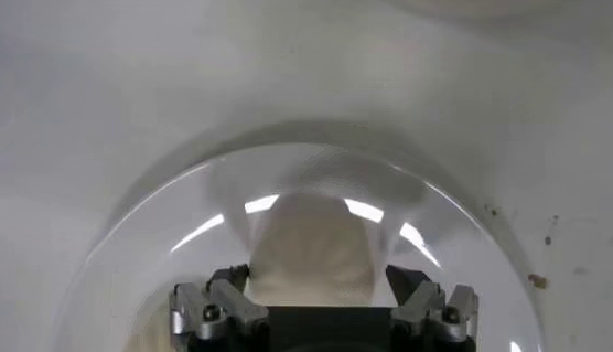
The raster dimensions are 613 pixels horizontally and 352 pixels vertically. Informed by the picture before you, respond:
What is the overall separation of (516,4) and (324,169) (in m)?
0.184

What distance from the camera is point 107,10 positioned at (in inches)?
10.16

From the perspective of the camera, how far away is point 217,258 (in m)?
0.240

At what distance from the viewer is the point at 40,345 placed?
9.47 inches

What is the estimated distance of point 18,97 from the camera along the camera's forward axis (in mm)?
252

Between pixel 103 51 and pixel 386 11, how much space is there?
20.1cm

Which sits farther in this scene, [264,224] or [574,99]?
[574,99]

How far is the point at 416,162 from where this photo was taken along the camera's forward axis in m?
0.257

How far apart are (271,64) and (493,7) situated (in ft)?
0.535

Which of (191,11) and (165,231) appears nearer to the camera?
(165,231)

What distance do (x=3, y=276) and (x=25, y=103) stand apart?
0.394ft

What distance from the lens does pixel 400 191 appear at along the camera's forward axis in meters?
0.235

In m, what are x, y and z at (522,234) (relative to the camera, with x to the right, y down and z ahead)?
(0.152, 0.041, 0.256)

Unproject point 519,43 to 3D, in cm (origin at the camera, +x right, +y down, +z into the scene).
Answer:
(15.2, -9.4, 26.4)

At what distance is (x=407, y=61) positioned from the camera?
0.261 m

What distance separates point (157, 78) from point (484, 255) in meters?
0.250

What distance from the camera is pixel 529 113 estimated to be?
0.261 meters

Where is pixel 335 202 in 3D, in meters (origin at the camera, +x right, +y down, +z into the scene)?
(0.019, 0.017, 0.239)

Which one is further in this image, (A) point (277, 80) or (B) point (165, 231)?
(A) point (277, 80)

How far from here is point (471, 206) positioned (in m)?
0.256

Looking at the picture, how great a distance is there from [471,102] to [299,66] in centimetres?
12.4
